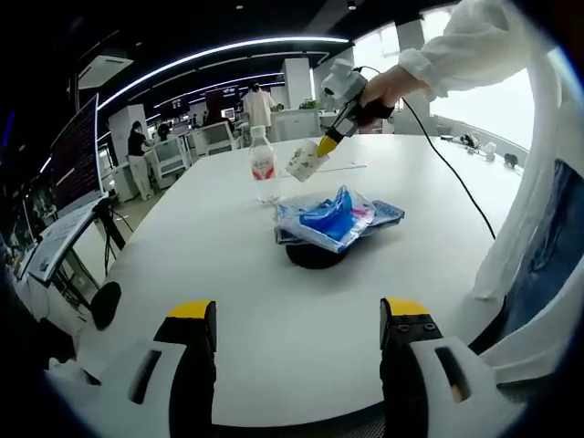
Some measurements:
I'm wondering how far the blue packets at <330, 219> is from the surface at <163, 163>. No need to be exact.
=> approximately 3.0 metres
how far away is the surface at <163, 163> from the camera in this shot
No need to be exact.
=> approximately 2.3 metres
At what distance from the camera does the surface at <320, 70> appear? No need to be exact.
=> approximately 4.8 metres
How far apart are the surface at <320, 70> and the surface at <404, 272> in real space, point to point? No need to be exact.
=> approximately 6.7 metres
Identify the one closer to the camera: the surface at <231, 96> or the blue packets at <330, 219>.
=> the blue packets at <330, 219>
